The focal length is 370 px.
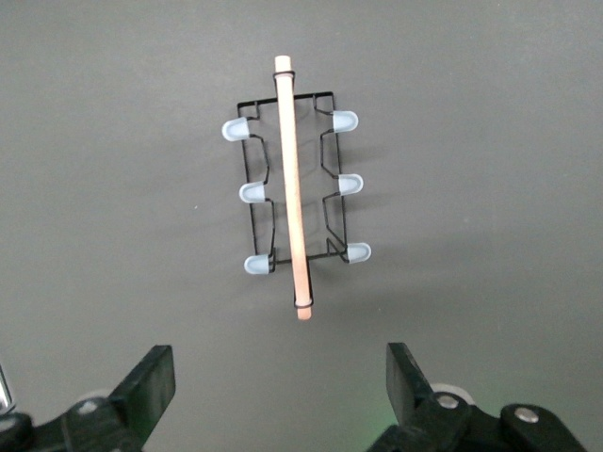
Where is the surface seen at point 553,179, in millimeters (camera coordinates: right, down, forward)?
(364, -74, 528)

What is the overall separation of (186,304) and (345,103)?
368mm

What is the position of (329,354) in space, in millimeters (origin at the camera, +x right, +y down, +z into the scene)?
(38, 192, 563)

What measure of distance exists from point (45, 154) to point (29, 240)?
0.124 meters

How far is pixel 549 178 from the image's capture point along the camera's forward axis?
528 mm

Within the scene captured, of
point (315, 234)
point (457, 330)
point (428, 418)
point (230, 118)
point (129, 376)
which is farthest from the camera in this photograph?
point (457, 330)

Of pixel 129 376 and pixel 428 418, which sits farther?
pixel 129 376

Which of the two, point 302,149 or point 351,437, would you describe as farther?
point 351,437

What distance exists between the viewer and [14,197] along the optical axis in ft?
1.637

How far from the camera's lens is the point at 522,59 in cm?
49.5

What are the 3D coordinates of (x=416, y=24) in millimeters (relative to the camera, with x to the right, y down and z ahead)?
(150, -273, 481)

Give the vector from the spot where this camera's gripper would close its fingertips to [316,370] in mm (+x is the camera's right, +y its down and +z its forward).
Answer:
(29, 157, 403)

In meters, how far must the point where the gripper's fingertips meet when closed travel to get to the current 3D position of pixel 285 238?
0.368

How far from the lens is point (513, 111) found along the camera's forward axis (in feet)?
1.665

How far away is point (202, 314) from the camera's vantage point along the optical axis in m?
0.543

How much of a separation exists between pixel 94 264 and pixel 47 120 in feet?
0.669

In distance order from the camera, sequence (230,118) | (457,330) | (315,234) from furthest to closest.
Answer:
(457,330), (315,234), (230,118)

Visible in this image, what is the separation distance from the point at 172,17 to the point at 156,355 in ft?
1.553

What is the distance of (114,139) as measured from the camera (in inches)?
19.35

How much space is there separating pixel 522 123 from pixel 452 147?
0.341ft

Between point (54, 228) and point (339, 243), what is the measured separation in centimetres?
40.5

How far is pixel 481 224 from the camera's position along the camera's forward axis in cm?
53.6

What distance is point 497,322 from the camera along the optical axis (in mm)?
566

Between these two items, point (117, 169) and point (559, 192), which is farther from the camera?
point (559, 192)

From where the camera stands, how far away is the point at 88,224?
511mm

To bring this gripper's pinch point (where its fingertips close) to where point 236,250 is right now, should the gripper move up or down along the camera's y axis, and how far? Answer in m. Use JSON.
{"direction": "up", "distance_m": 0.033}

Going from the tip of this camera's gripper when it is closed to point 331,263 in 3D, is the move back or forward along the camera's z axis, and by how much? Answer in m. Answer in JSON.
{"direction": "forward", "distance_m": 0.373}
